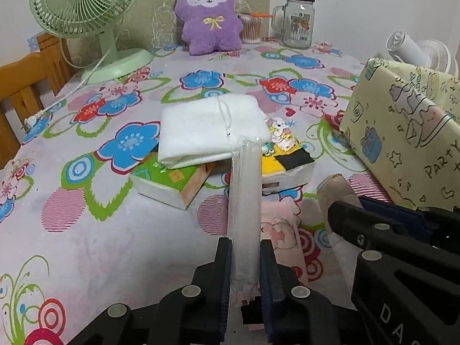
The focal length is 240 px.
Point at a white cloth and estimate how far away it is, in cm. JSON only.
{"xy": [201, 131], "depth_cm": 18.2}
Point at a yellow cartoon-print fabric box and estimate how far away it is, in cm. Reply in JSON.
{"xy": [435, 145], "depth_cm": 13.0}
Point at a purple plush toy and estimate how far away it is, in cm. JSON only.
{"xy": [205, 8], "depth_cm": 42.0}
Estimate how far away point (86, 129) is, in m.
0.28
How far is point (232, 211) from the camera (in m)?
0.13
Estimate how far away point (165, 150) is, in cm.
17.2
